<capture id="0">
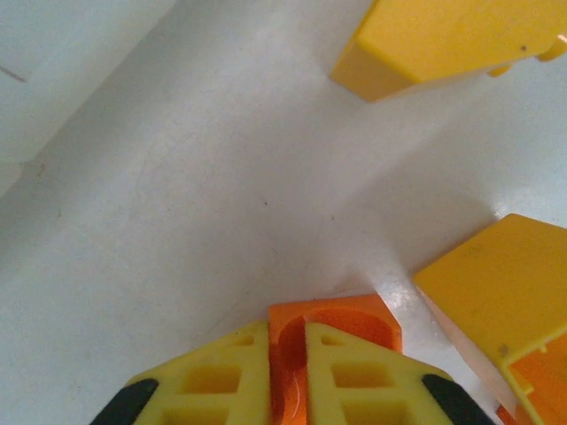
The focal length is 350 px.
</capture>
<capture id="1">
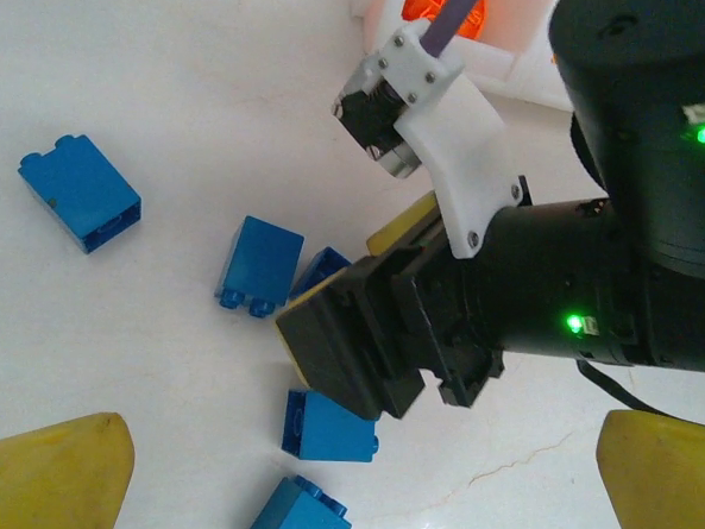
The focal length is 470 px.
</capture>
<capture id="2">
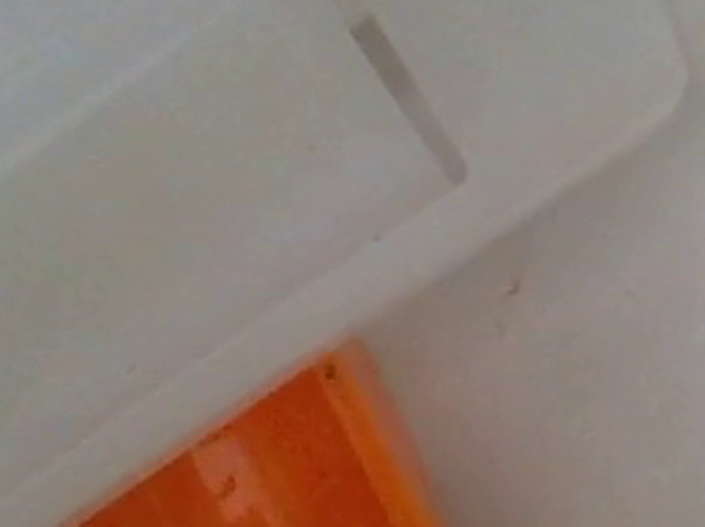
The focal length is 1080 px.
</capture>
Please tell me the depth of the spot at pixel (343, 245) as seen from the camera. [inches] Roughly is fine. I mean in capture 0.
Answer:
About 4 inches
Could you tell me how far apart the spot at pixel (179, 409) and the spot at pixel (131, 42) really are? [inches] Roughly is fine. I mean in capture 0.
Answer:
About 3 inches
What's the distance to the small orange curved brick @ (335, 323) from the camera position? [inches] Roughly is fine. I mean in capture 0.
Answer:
About 3 inches
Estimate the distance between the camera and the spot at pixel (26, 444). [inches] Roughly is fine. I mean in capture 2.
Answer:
About 3 inches
